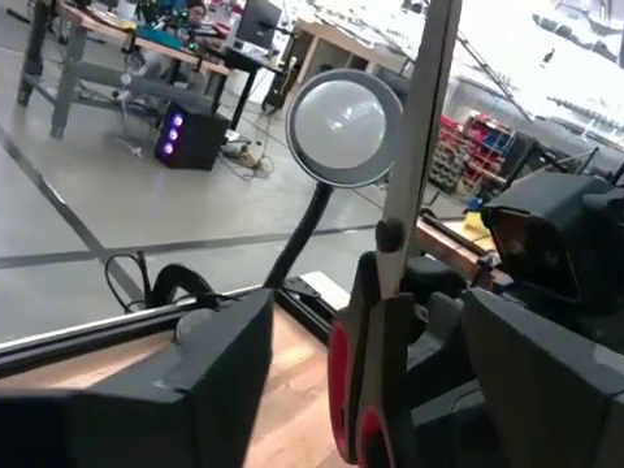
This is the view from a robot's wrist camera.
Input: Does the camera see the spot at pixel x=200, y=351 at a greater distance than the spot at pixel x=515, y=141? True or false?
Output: false
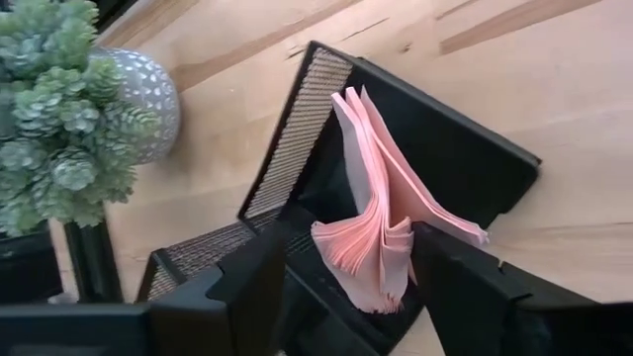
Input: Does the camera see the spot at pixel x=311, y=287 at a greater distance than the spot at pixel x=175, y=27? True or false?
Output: false
